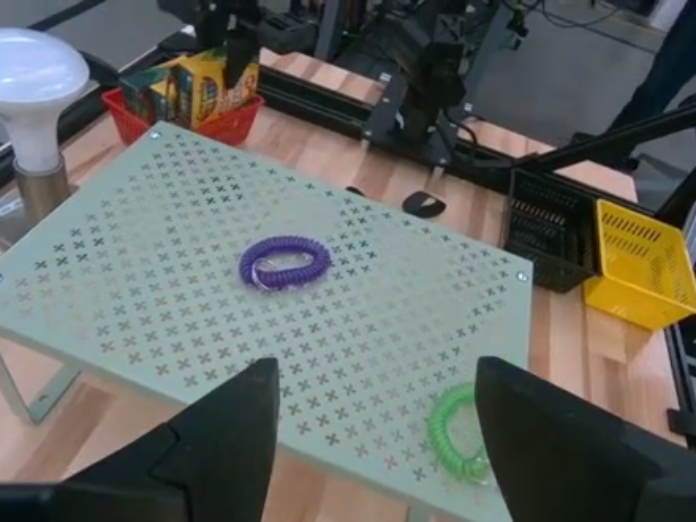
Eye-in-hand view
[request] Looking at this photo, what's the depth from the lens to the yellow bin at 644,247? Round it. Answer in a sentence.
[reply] The depth of the yellow bin at 644,247 is 66 cm.
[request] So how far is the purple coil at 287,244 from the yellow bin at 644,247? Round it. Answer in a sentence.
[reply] Between the purple coil at 287,244 and the yellow bin at 644,247, the distance is 53 cm.
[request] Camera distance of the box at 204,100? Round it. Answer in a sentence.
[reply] The box at 204,100 sits 54 cm from the camera.
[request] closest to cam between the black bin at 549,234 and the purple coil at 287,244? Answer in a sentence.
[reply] Looking at the black bin at 549,234 and the purple coil at 287,244, what sits nearer the lens is the purple coil.
